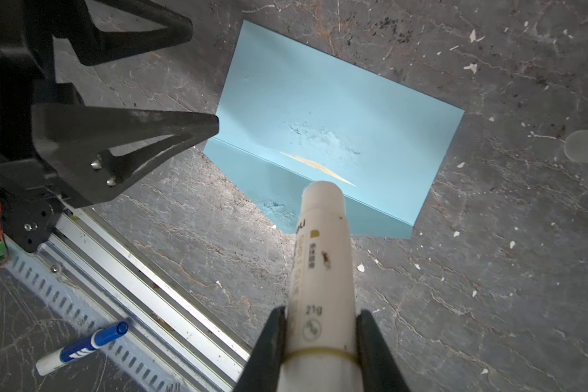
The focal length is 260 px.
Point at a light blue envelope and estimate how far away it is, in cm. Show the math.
Position in the image: (317, 120)
Opposite edges: (218, 106), (427, 193)
Size in the image = sqrt((427 - 218)^2 + (193 - 106)^2) = 226 px
True size: about 22.0 cm
Distance = focal length * true size / size in the image = 260 * 22.0 / 226 = 25.3 cm
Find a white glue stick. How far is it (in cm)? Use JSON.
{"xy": [320, 372], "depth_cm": 7.2}
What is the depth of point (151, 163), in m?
0.166
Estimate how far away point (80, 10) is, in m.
0.158
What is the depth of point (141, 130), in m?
0.137
